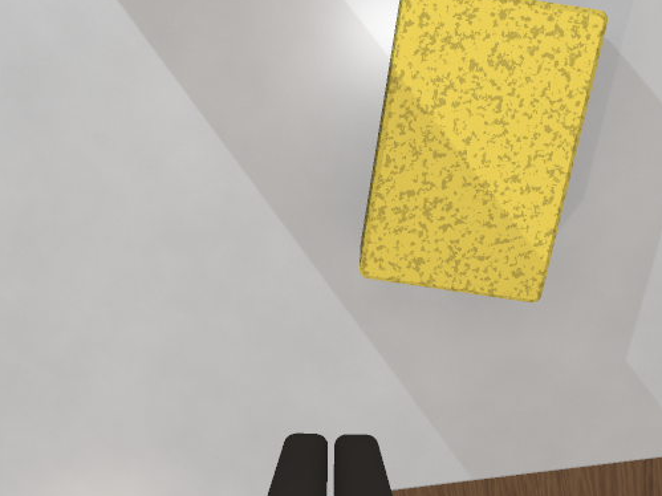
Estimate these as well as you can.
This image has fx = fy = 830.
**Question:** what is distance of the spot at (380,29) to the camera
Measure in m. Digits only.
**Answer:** 0.332

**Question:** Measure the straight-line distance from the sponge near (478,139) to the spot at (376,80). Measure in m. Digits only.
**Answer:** 0.053

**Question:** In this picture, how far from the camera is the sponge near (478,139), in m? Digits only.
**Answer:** 0.311

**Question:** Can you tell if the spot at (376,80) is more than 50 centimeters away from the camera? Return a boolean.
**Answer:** False

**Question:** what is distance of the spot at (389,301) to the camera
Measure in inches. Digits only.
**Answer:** 14.4

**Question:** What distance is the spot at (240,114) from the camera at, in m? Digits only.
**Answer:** 0.344

